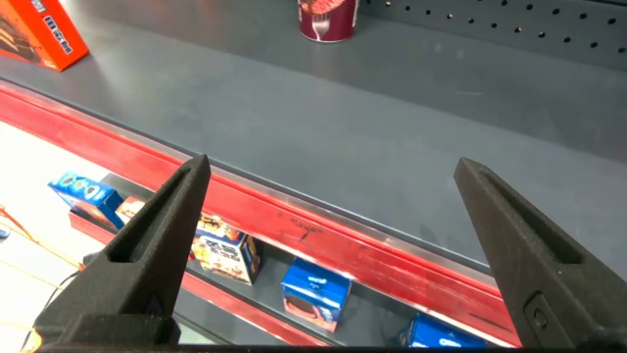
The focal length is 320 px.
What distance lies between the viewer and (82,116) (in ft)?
0.99

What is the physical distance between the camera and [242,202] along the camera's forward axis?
0.27m

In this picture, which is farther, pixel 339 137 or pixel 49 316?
pixel 339 137

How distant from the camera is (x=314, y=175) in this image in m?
0.27

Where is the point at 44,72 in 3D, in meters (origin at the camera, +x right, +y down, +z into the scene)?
(-0.286, -0.113, 0.343)

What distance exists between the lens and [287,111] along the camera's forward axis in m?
0.32

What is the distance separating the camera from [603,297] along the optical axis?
6.9cm

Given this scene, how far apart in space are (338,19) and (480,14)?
16.4 centimetres

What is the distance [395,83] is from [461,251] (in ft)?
0.64

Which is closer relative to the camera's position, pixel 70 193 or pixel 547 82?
pixel 547 82

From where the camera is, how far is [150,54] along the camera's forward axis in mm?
369

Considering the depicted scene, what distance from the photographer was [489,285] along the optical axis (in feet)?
0.70

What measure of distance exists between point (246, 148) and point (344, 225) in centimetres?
11.1

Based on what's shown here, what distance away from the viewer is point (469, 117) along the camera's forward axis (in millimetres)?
314

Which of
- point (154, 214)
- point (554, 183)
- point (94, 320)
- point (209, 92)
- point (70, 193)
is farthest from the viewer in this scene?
point (70, 193)

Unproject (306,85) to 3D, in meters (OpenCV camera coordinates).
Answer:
(-0.006, -0.097, 0.341)

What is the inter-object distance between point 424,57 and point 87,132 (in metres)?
0.36

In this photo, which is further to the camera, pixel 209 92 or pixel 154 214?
pixel 209 92

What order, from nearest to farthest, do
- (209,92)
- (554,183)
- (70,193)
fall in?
(554,183) < (209,92) < (70,193)

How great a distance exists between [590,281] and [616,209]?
9.79 inches

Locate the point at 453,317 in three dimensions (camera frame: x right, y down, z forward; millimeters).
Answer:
(108, 107, 243)

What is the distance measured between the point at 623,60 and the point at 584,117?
107mm

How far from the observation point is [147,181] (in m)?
0.30
